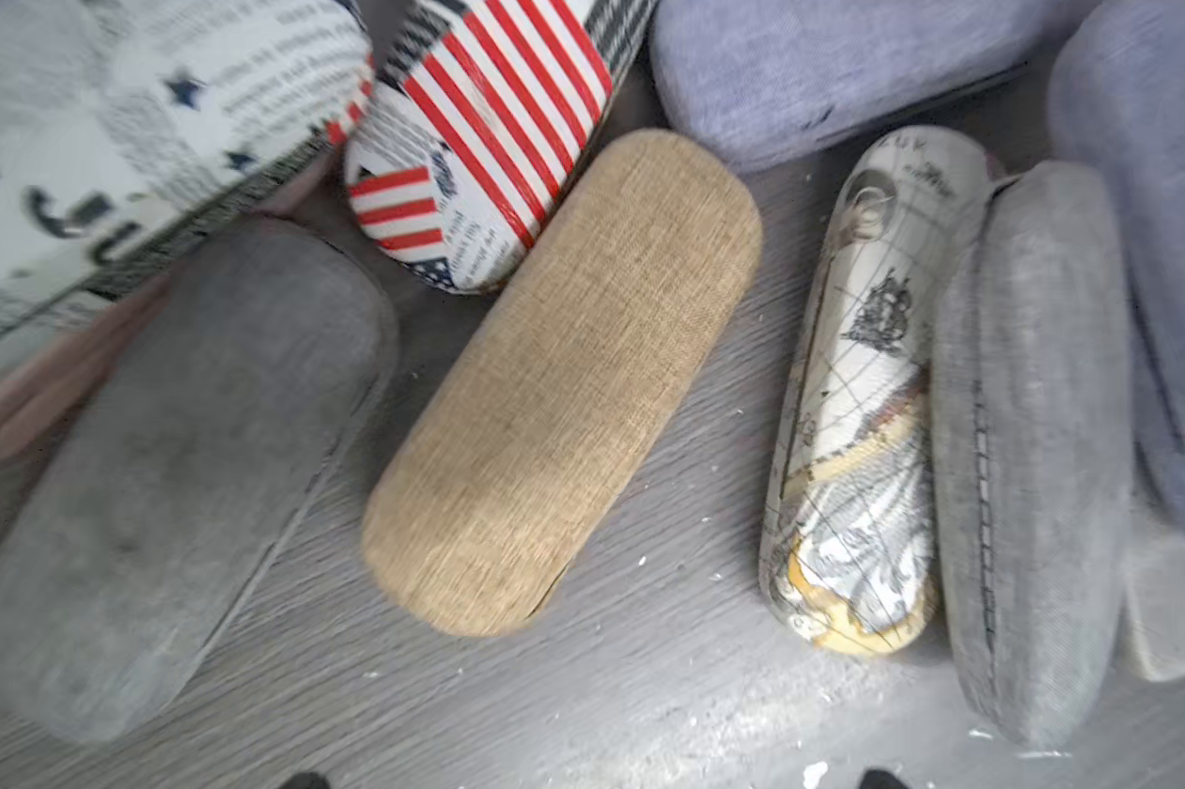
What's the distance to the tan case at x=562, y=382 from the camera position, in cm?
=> 17.7 cm
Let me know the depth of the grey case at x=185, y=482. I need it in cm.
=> 16.4 cm
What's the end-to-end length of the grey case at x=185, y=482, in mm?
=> 148 mm
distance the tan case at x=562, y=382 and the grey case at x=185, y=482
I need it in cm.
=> 10.2 cm
